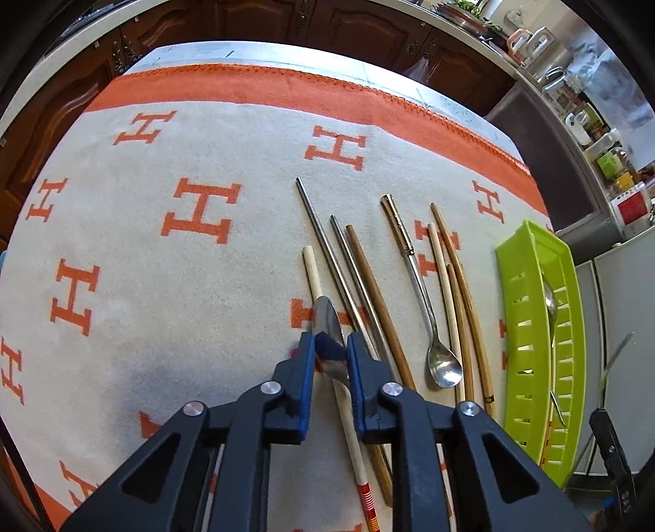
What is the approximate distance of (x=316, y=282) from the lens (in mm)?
142

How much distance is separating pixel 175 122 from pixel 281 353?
0.20 meters

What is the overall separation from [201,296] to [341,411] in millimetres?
99

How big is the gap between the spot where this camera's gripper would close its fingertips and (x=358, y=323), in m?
0.02

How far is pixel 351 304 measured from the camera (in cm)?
14.4

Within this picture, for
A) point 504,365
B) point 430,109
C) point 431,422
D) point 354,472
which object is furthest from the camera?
point 430,109

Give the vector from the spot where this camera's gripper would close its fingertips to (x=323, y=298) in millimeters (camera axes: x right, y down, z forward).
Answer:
(-1, -24, 7)

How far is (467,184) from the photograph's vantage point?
219mm

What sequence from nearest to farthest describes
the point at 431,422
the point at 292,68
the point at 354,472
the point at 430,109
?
the point at 431,422 → the point at 354,472 → the point at 292,68 → the point at 430,109

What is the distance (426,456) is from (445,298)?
5.30 inches

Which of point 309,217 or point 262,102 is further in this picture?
point 262,102

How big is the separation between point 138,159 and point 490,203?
1.087 ft

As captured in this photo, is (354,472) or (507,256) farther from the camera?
(507,256)

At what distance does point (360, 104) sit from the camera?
0.695 feet

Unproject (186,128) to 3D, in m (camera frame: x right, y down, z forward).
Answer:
(-0.113, -0.121, 0.155)

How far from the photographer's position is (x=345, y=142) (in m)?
0.19

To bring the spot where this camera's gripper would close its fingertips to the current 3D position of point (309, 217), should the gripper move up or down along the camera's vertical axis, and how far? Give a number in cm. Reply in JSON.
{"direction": "up", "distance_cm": 7.3}

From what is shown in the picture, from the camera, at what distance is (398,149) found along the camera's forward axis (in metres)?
0.20

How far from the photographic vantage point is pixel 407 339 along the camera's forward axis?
0.15 m

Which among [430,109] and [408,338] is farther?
[430,109]

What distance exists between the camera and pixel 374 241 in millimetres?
164

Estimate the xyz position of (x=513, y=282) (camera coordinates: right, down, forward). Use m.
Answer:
(0.163, 0.004, 0.176)

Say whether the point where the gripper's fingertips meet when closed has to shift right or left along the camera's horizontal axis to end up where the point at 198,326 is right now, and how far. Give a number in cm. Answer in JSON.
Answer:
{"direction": "left", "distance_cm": 6.8}

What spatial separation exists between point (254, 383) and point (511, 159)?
45.4cm

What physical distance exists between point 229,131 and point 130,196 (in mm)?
90

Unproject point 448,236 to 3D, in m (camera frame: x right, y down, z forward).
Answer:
(0.096, -0.033, 0.179)

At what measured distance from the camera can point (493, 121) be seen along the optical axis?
25.58 inches
